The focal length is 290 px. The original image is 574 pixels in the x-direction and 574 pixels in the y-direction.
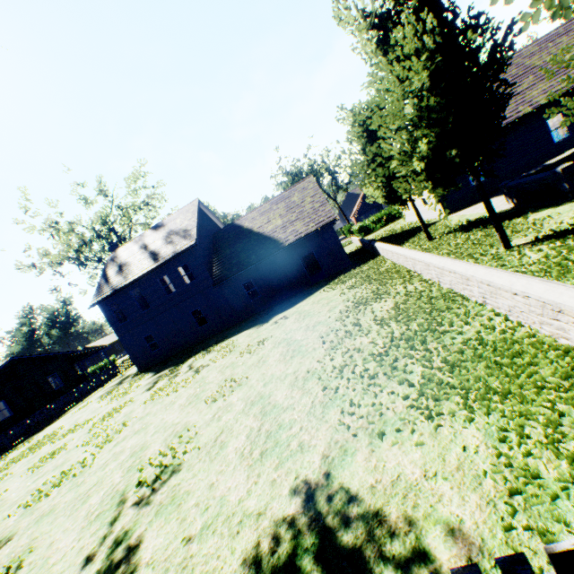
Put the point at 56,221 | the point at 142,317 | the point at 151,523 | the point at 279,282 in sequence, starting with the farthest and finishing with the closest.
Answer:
1. the point at 56,221
2. the point at 142,317
3. the point at 279,282
4. the point at 151,523

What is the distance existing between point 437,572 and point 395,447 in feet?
4.59

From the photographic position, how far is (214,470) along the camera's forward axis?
5.30m

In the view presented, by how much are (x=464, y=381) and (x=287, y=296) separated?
17.9 m

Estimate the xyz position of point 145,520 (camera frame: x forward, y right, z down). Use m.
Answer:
(4.95, -2.44, 4.03)

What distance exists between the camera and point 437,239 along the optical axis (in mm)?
13750

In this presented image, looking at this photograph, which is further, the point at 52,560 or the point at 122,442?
the point at 122,442

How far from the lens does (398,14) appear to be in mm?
7027

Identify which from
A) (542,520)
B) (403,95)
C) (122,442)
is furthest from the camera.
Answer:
(122,442)

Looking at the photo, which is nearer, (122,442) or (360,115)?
(122,442)

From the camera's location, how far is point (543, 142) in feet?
57.6

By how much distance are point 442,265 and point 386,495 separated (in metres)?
5.64

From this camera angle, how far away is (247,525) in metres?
3.76

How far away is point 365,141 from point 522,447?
1396 cm

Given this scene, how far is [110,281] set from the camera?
82.2 feet

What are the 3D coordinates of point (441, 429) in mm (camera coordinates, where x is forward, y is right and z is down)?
(3623, 1953, 1795)

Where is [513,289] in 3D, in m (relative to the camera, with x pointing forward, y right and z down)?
(4.38, 3.45, 0.03)

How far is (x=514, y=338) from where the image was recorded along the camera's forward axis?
4.45 metres

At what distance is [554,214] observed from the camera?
29.2ft

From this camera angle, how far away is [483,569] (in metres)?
2.22

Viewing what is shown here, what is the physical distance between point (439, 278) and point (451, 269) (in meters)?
1.45

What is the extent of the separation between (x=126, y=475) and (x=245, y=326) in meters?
12.5

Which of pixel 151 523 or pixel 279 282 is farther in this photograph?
pixel 279 282
